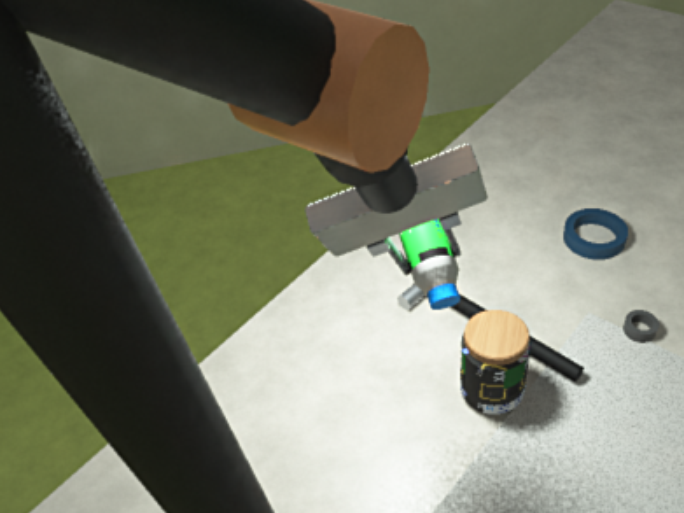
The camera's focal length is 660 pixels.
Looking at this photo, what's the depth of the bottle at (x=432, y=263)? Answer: 612 millimeters
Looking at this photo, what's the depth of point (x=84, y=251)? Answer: 280 millimeters
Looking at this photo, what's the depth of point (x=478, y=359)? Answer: 790 millimeters
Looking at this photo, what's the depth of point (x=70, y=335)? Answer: 298 millimeters
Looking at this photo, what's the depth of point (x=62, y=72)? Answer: 2613 millimeters
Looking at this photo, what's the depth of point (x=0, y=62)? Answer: 232 millimeters
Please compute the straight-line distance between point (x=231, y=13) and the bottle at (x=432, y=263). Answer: 365 millimeters
